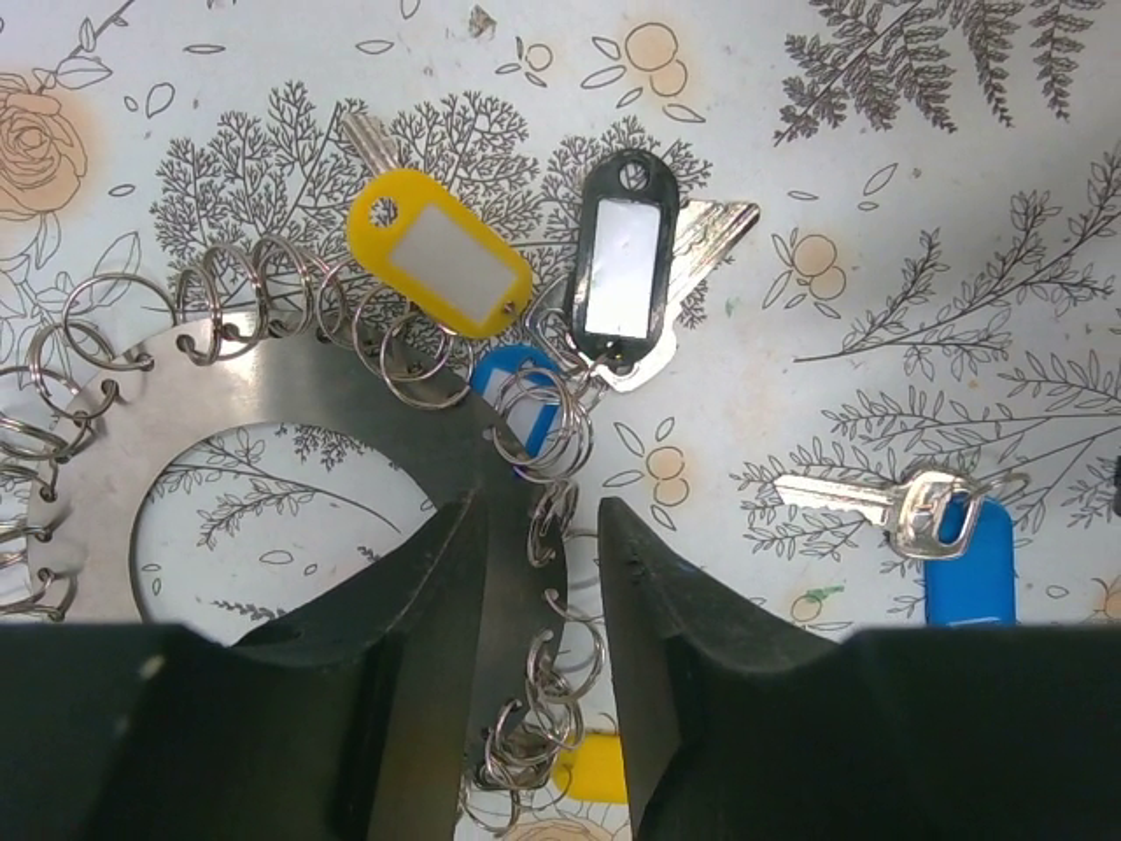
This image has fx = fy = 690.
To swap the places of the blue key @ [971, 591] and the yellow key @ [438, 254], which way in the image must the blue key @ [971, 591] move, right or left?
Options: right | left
left
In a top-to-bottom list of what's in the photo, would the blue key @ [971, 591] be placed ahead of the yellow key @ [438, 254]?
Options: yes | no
no
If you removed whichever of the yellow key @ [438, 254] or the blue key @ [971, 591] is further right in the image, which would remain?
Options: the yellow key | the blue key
the yellow key
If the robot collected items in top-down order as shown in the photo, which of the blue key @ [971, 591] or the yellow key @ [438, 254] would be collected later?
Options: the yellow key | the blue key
the blue key
